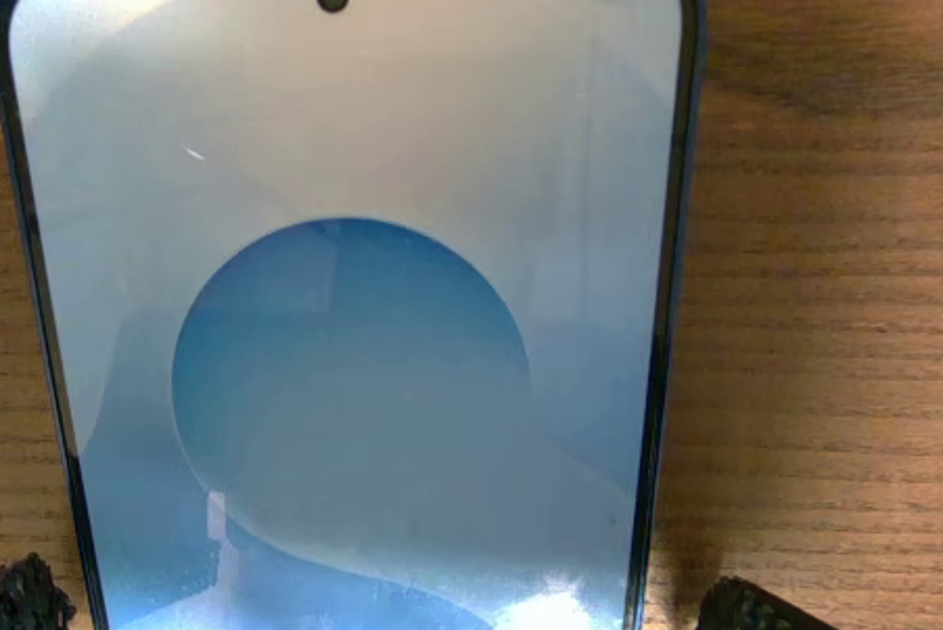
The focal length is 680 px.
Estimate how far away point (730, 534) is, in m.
0.097
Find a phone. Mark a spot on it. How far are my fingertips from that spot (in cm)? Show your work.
Where the fingertips would meet: at (371, 617), depth ≈ 9.5 cm
Phone: at (352, 189), depth ≈ 7.8 cm
Ahead = object depth - fingertip depth = 7.8 - 9.5 = -1.7 cm
Right of the fingertips ≈ -0.2 cm
Down from the fingertips ≈ -5.5 cm
Distance = sqrt(ahead^2 + right^2 + down^2) = sqrt((-1.7)^2 + (-0.2)^2 + (-5.5)^2) = 5.8 cm
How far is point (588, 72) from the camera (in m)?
0.075
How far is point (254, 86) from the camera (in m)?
0.075
